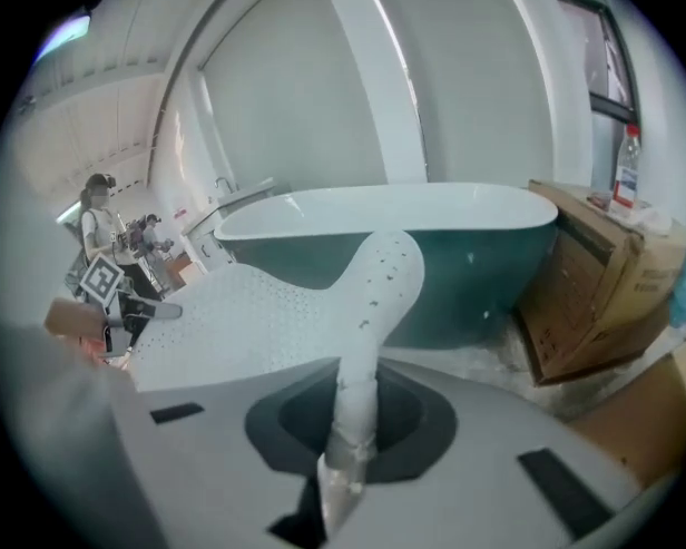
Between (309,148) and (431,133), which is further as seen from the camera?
(309,148)

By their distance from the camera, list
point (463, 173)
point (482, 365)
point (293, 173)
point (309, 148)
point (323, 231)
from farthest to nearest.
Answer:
1. point (293, 173)
2. point (309, 148)
3. point (463, 173)
4. point (482, 365)
5. point (323, 231)

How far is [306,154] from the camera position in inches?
41.38

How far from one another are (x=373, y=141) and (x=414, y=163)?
311 mm

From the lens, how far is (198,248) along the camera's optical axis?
4.369 feet

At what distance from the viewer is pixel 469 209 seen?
1.916 feet

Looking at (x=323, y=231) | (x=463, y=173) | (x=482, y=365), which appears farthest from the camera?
(x=463, y=173)

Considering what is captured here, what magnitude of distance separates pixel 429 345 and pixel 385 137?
39.08 inches

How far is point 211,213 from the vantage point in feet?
2.909

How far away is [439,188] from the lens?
656 millimetres

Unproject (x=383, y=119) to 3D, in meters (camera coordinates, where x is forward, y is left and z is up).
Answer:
(0.650, -0.192, 0.779)

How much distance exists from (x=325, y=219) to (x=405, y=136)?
0.624m

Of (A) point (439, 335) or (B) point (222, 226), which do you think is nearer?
(A) point (439, 335)

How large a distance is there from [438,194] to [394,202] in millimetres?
217

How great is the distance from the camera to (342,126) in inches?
33.25

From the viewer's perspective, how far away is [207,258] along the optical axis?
1.359 m

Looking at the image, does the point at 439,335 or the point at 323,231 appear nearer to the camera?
the point at 323,231

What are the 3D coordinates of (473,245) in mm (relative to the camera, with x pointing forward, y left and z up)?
(256, -239, 53)

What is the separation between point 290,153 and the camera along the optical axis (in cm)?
109.4

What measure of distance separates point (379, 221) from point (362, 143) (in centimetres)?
52.0

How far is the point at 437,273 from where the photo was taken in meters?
0.322

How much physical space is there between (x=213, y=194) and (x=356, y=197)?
170.1 cm

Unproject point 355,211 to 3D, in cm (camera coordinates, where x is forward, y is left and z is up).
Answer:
(90.4, -6.9, 35.6)
